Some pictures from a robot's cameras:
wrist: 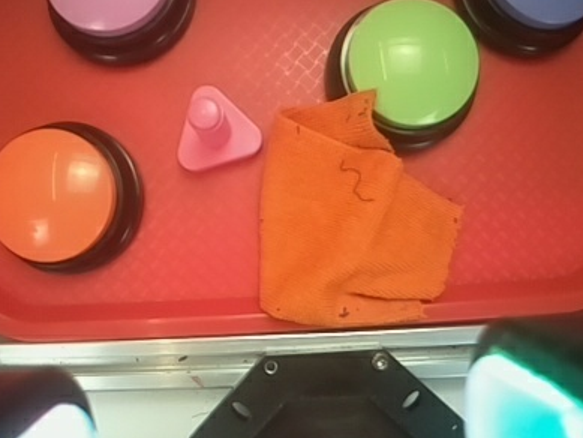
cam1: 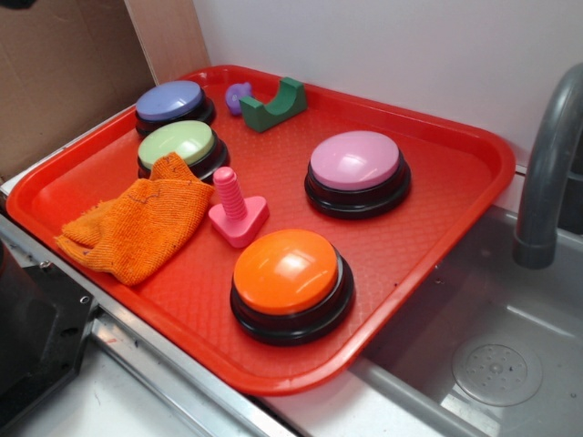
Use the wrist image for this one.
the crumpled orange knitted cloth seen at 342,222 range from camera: 266 mm
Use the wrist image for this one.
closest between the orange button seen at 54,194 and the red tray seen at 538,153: the orange button
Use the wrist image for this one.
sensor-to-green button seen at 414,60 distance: 261 mm
